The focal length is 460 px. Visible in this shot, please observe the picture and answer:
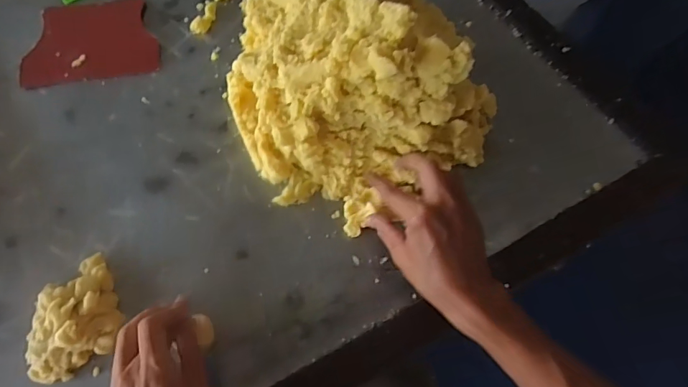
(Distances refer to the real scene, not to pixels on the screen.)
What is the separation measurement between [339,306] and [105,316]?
221 mm

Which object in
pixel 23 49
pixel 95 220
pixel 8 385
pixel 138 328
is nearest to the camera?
pixel 138 328

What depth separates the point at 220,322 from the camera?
0.430 meters

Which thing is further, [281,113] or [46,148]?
[46,148]

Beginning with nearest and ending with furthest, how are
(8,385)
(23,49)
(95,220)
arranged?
(8,385) < (95,220) < (23,49)

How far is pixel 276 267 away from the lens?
0.463 metres

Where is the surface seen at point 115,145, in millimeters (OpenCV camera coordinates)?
(-263, -55, 507)

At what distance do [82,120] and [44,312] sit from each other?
9.02 inches

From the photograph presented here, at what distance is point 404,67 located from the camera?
0.396 metres

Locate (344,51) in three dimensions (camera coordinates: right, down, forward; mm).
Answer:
(-1, -129, 411)

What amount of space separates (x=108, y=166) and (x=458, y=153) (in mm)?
386

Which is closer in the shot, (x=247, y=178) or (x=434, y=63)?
(x=434, y=63)

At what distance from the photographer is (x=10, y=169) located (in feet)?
1.620

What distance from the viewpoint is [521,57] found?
59.7 cm

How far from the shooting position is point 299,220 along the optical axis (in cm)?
48.7

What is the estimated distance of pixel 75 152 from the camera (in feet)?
1.645

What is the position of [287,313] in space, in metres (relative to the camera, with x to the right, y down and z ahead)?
(-0.055, 0.115, 0.442)

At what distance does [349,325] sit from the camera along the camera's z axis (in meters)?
0.441

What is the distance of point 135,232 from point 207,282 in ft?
0.322

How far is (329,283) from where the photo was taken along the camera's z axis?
0.460 meters

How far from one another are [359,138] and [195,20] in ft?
0.990

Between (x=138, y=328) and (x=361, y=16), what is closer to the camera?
(x=138, y=328)

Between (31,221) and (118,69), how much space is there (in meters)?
0.213
